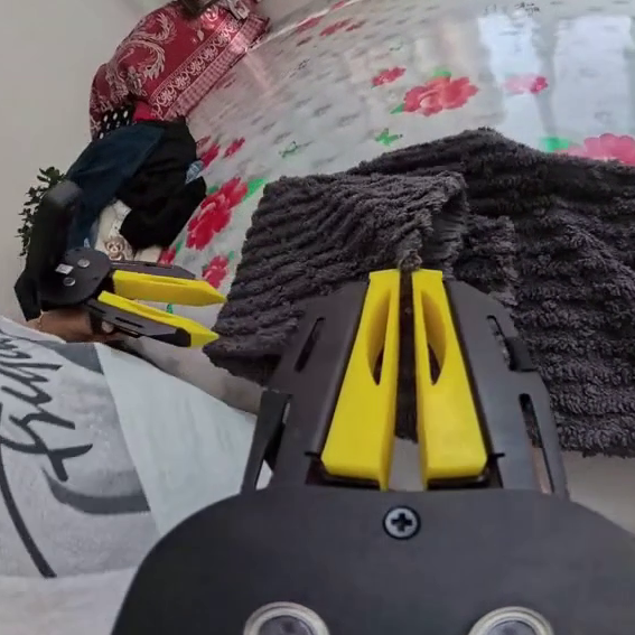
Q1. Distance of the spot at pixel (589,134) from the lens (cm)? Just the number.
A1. 27.7

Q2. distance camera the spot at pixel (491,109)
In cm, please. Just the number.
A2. 39.1

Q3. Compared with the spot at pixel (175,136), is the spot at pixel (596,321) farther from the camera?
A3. No.

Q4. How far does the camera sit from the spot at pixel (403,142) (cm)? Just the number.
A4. 46.7

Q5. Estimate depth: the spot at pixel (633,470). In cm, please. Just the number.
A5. 16.4

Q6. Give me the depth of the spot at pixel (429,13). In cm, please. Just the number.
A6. 65.4

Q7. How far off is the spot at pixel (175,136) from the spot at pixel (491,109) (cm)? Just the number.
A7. 102.1

